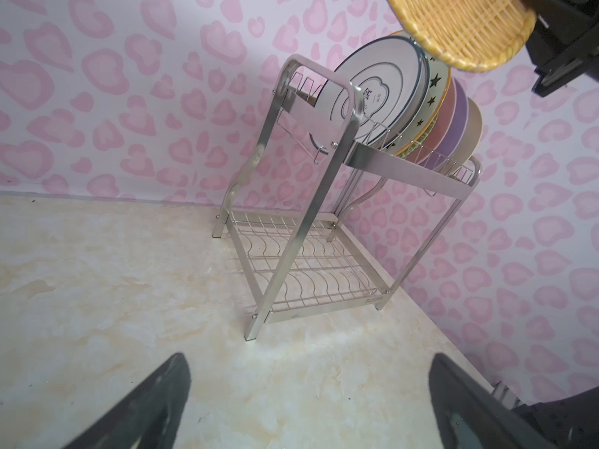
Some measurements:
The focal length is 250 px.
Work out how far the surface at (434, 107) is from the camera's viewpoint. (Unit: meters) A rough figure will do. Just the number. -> 0.36
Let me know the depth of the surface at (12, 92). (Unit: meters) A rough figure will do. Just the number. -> 0.44
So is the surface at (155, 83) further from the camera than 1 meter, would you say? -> no
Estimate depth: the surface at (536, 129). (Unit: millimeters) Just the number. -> 618
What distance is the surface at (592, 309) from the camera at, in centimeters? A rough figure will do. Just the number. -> 54
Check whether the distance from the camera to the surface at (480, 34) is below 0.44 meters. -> yes
